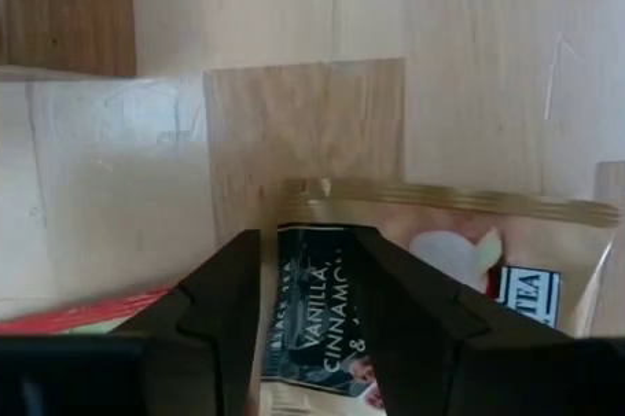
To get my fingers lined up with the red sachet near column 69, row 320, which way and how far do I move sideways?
5.5 centimeters left

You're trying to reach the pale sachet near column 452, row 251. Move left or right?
Right

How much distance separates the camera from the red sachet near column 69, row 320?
9.9 centimeters

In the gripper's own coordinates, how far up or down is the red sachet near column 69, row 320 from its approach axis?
1.0 centimeters down

